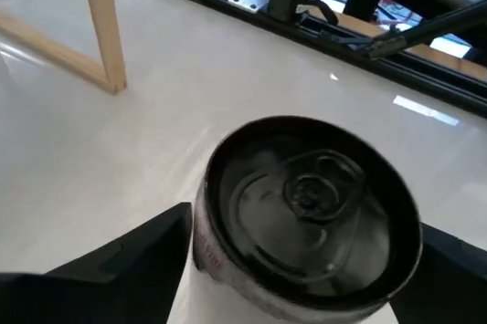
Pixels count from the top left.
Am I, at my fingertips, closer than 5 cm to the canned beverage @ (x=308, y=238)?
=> yes
